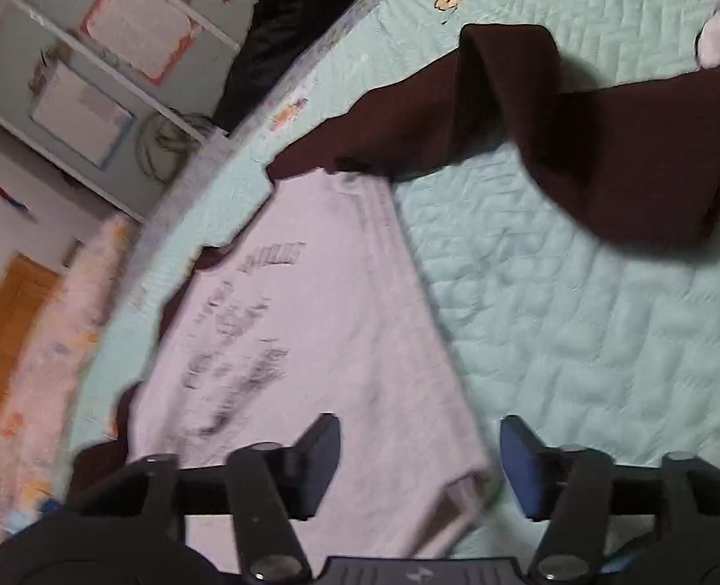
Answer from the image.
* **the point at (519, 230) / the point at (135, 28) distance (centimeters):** 272.1
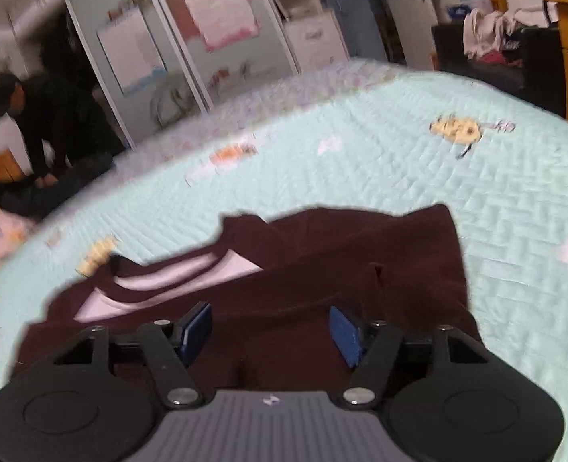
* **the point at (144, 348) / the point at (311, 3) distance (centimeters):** 278.5
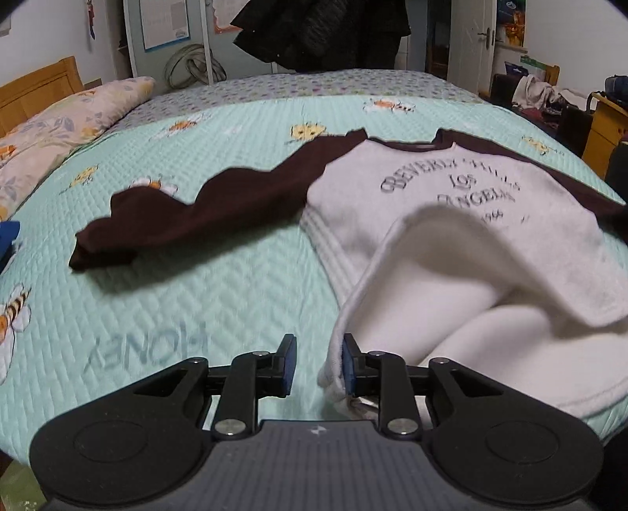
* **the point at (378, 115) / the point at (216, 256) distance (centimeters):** 55.4
